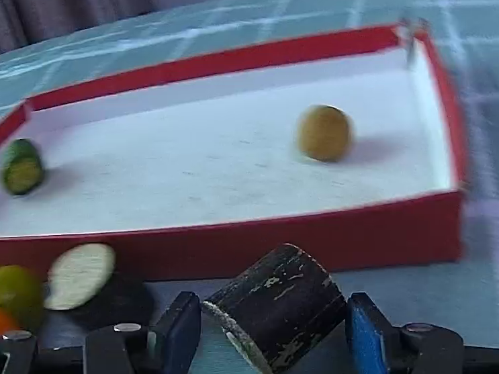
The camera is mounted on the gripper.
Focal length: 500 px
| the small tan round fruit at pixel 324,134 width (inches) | 1.1 |
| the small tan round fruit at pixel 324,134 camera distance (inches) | 10.0 |
